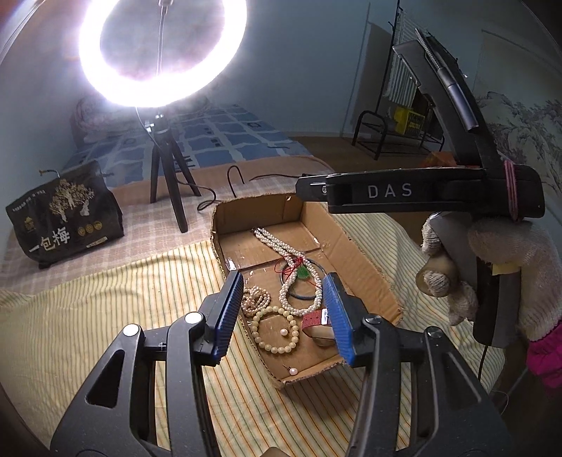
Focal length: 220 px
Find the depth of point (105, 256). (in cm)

~27.8 cm

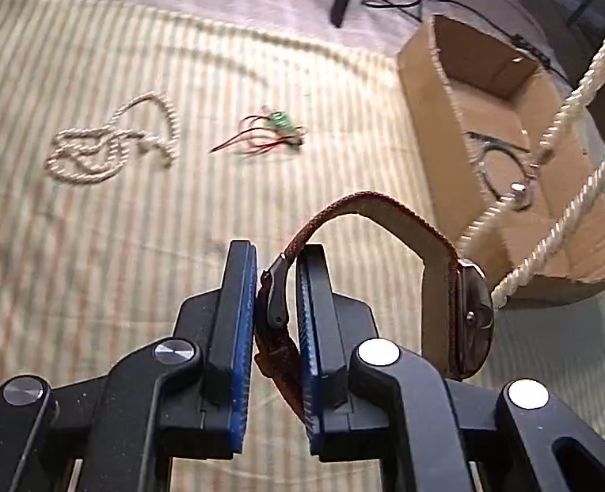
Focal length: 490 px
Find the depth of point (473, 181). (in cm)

~31.7 cm

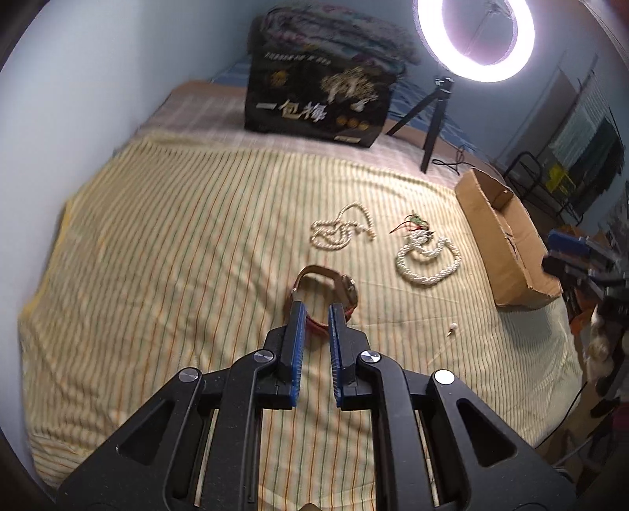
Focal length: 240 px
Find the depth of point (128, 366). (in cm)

~13.6 cm

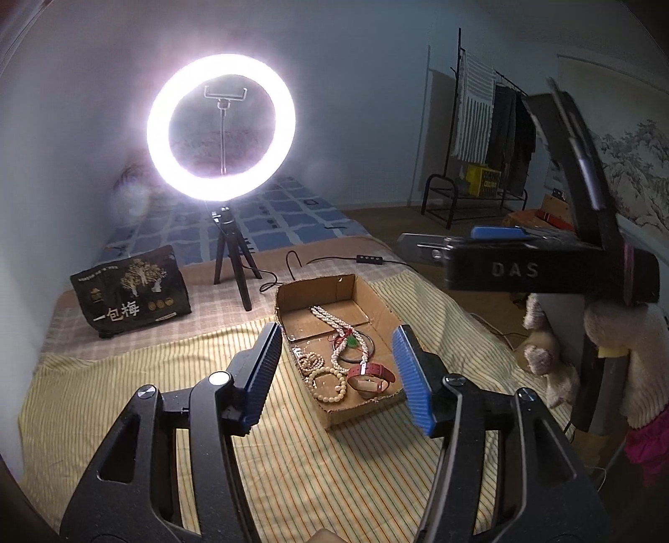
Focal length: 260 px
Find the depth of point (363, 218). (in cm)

~194.4 cm

